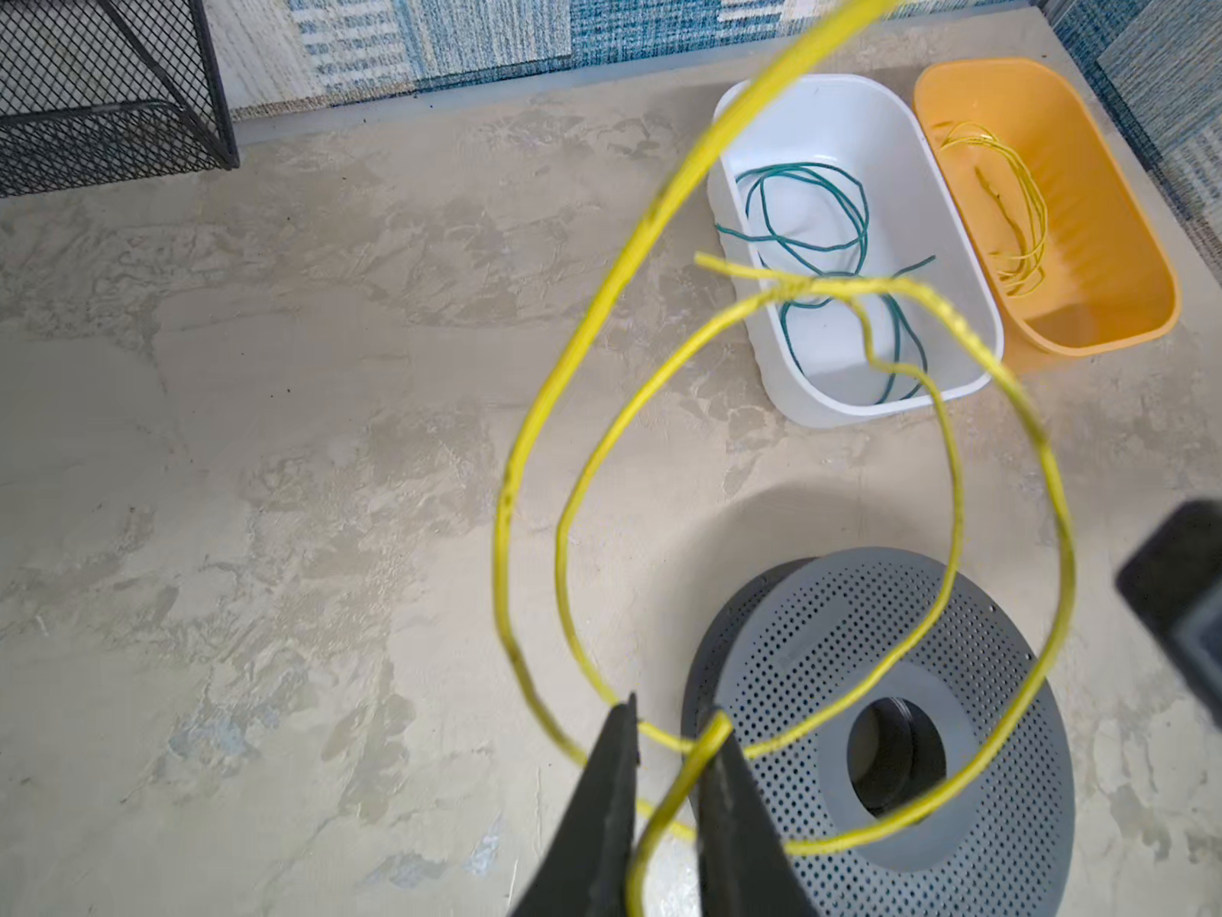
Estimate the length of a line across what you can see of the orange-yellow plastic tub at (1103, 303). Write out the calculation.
Real span ≈ 24.4 cm
Edge pixels: (996, 59), (1102, 352)
Span in pixels = √((1102 − 996)² + (352 − 59)²) = 312 px
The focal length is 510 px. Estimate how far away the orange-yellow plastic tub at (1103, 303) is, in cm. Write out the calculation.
Distance = focal length × real span ÷ span in pixels = 510 × 24.4 ÷ 312 = 39.9 cm
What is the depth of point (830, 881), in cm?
24.0
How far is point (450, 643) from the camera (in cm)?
30.0
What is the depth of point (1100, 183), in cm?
42.1
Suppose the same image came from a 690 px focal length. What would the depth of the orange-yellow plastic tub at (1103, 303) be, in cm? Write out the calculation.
Distance = focal length × real span ÷ span in pixels = 690 × 24.4 ÷ 312 = 54.0 cm
